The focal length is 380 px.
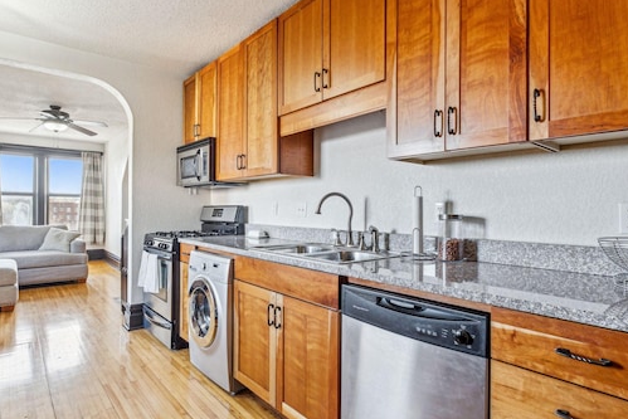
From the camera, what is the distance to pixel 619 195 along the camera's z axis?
4.55 feet

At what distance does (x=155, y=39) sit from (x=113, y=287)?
12.0 ft

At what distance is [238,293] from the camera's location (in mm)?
2226

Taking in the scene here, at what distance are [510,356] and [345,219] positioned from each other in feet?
4.95

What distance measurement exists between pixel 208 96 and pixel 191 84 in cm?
44

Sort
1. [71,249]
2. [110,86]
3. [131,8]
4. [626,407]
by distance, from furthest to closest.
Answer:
[71,249], [110,86], [131,8], [626,407]

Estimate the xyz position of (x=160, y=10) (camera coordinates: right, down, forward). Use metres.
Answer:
(-1.04, -1.35, 2.58)

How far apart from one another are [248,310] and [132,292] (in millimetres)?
1923

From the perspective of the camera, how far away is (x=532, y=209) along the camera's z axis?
1.61m

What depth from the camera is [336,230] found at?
243cm

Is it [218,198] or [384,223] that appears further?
[218,198]

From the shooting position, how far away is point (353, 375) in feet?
4.96

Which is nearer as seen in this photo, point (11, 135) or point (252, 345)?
point (252, 345)

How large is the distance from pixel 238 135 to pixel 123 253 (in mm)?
1893

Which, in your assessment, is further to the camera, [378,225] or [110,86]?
[110,86]

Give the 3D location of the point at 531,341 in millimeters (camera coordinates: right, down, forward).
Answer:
(585, 354, 1012)

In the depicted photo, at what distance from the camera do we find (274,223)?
310 cm

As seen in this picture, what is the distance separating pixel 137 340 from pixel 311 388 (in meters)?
2.12

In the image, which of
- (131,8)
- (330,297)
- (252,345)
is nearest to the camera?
(330,297)

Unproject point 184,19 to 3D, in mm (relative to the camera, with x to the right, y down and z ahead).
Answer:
(-919, -1349, 2691)

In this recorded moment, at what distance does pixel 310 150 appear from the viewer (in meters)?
2.68

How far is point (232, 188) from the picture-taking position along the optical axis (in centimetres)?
365

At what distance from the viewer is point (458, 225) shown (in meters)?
1.86
